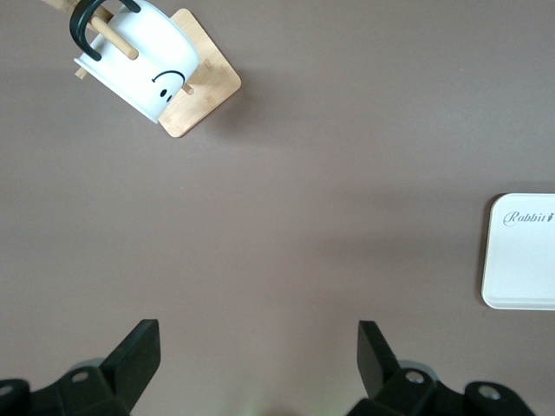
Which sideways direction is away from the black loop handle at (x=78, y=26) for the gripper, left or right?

right

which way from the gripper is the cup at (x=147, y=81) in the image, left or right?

left

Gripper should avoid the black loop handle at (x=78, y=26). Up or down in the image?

down

